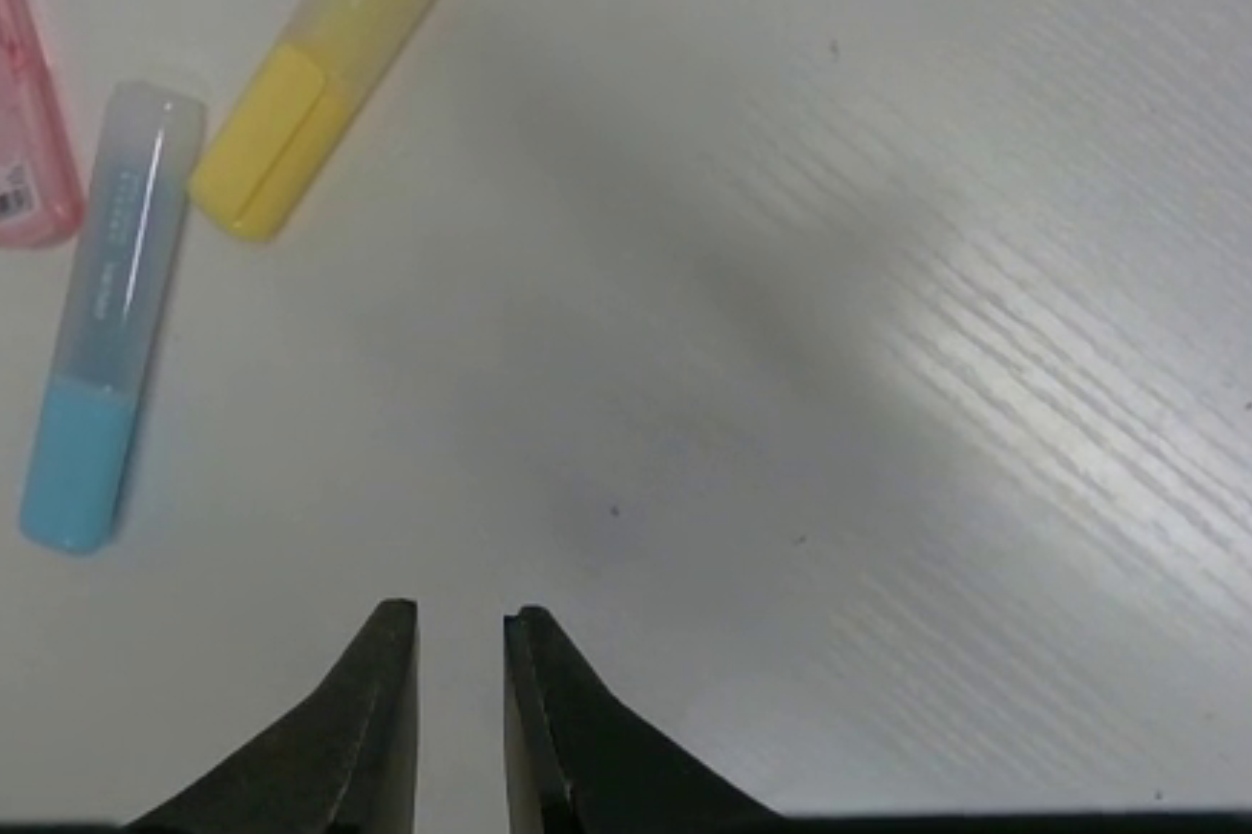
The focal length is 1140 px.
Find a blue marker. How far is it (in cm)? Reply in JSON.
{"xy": [107, 320], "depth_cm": 27.5}
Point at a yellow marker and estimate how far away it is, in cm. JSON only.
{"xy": [375, 1], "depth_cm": 24.4}
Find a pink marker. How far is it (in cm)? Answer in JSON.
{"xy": [1, 70], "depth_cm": 27.5}
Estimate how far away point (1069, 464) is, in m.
0.23
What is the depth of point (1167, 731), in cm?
23.0
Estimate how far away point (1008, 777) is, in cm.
24.0
